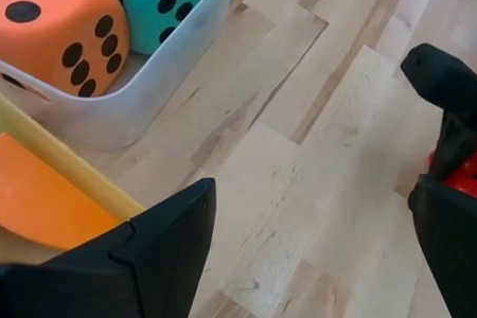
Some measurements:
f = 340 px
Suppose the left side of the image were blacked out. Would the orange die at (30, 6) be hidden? Yes.
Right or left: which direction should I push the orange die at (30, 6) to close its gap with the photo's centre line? Right.
